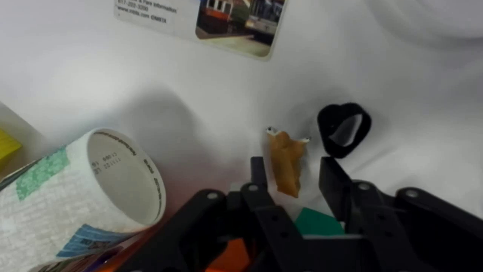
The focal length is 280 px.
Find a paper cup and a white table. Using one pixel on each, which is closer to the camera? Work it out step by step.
Paper cup: pixel (75, 192), depth ≈ 12.7 cm
White table: pixel (211, 94), depth ≈ 16.4 cm
Compare the depths: 12.7 < 16.4
Closer to the camera: paper cup
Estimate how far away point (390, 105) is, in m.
0.16
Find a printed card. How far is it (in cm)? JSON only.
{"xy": [242, 22], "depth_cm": 14.7}
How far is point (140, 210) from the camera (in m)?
0.15
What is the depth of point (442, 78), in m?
0.15
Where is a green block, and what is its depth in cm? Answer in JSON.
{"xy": [318, 222], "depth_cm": 18.8}
